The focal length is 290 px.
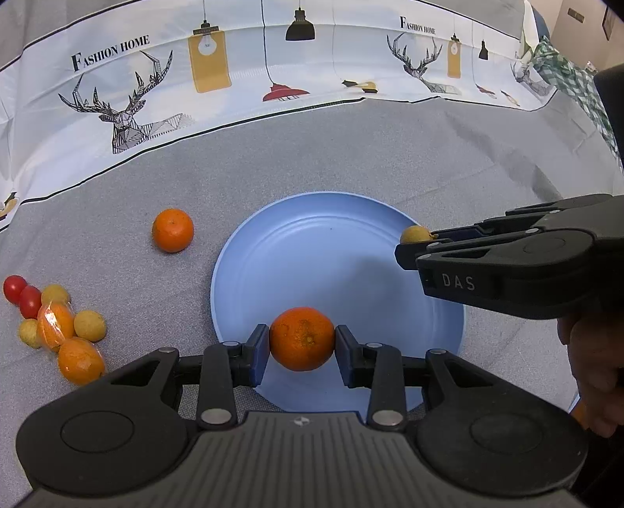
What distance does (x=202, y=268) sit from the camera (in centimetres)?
24.4

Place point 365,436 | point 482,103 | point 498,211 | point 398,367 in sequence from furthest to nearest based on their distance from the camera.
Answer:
point 482,103 > point 498,211 > point 398,367 > point 365,436

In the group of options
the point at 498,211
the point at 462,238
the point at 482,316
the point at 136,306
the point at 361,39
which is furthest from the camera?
the point at 361,39

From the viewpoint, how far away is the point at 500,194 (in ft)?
1.190

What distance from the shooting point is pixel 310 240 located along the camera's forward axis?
0.875 feet

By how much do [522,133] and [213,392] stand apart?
780 millimetres

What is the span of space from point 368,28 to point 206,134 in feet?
1.364

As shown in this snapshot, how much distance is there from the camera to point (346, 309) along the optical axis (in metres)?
0.234

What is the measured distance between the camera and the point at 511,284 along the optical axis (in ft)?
0.281

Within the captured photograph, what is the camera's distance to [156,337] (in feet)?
0.660

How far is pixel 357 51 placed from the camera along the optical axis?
1.619 ft

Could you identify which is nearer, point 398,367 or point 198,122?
point 398,367

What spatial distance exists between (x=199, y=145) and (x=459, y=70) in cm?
74.0

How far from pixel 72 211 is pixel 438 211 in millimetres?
434

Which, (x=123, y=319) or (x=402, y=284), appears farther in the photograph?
(x=402, y=284)

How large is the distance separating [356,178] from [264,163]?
10.8 centimetres

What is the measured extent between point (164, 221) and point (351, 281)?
0.173 metres

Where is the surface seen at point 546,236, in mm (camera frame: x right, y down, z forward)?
(103, -8, 97)

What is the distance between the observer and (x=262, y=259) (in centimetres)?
24.8

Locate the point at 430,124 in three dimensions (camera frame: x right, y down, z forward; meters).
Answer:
(0.202, -0.220, 0.432)

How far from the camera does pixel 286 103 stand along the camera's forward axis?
41.3 cm

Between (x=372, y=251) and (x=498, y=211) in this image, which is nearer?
(x=372, y=251)

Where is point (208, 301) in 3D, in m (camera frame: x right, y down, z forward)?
(-0.084, 0.039, 0.226)
